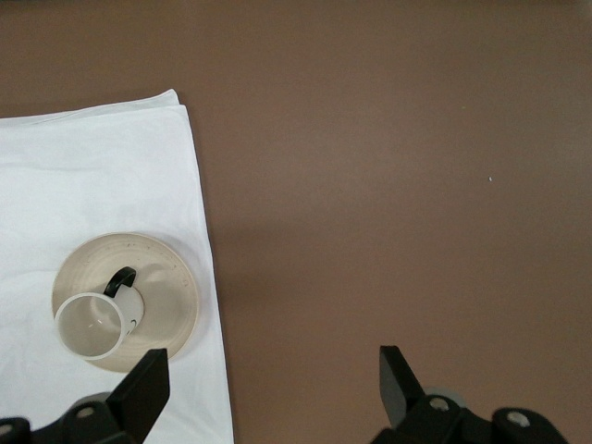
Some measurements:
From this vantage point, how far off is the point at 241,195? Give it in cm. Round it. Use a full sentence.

In camera coordinates, the point at 241,195 has a depth of 58 cm.

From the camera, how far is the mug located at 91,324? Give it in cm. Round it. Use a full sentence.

From the lens, the mug located at 91,324 is about 57 cm away.

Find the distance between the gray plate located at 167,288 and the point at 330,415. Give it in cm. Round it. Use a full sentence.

Measured in 3D, the distance from the gray plate located at 167,288 to the point at 330,415 is 35 cm.

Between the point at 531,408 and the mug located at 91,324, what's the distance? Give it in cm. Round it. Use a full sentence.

The straight-line distance between the point at 531,408 and the mug located at 91,324 is 77 cm.

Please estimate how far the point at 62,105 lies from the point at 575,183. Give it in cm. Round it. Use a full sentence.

The point at 62,105 and the point at 575,183 are 85 cm apart.

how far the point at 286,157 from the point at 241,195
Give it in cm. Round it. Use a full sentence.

Between the point at 286,157 and the point at 241,195, the distance is 9 cm.

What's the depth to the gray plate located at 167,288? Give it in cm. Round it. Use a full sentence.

The distance from the camera to the gray plate located at 167,288 is 58 cm.

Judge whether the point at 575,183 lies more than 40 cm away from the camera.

yes

